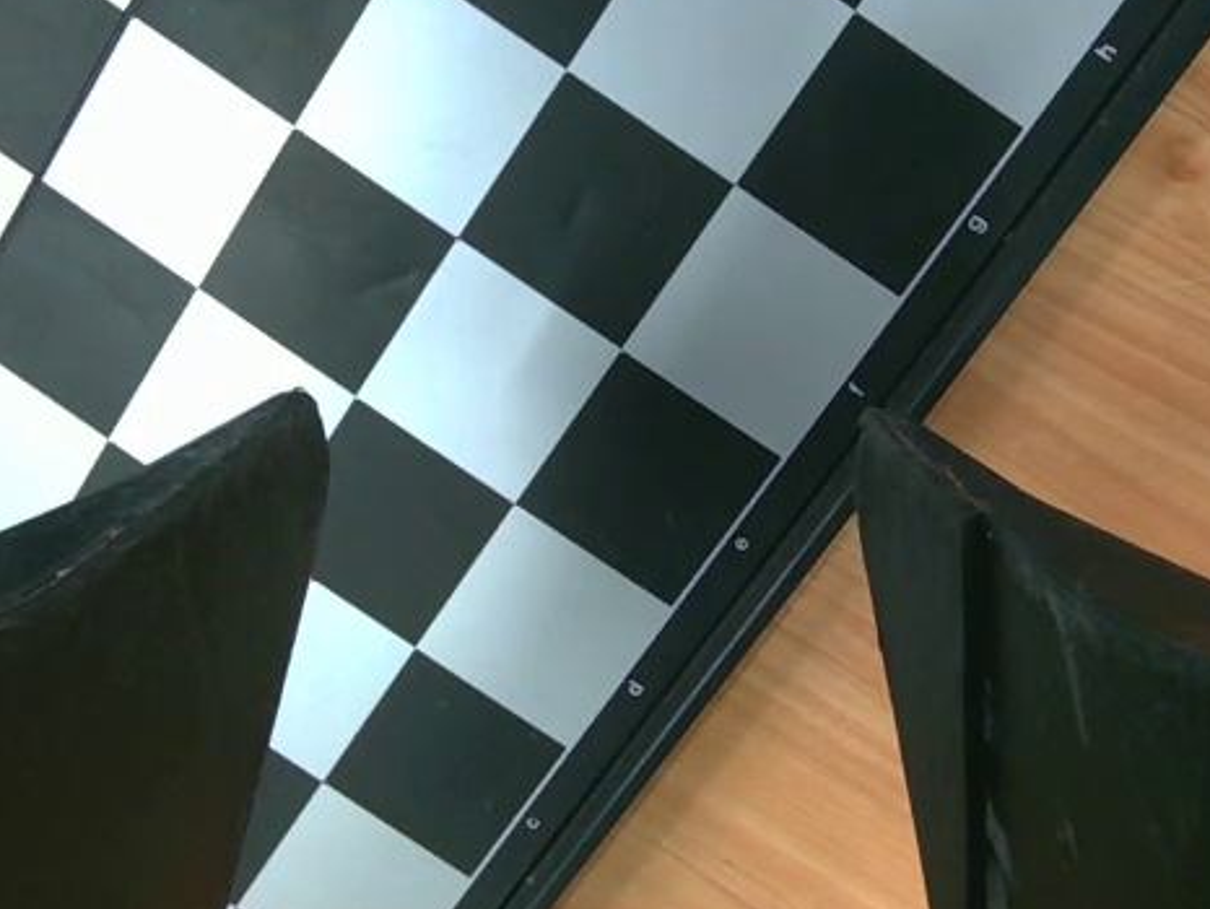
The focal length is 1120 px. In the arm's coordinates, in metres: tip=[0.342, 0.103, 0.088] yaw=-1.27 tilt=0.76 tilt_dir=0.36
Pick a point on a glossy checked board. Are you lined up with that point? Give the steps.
Glossy checked board: pixel (515, 58)
Going straight down, the gripper lands at: (618, 359)
Gap right in the picture: about -0.017 m
Gap up in the picture: about 0.053 m
Picture right, in the arm's axes = (cos(yaw), sin(yaw)) = (cos(-1.27), sin(-1.27)) = (0.296, -0.955)
Picture up, in the arm's axes = (-sin(yaw), cos(yaw)) = (0.955, 0.296)
Move = gap right * picture right + gap up * picture up = -0.017 * (0.296, -0.955) + 0.053 * (0.955, 0.296) = (0.046, 0.032) m
New position = tip + move = (0.342, 0.103) + (0.046, 0.032) = (0.388, 0.135) m
Length of the move = sqrt(0.046^2 + 0.032^2) = 0.056 m
Lined up (within 0.02 m)? 0.056 >= 0.02, so no
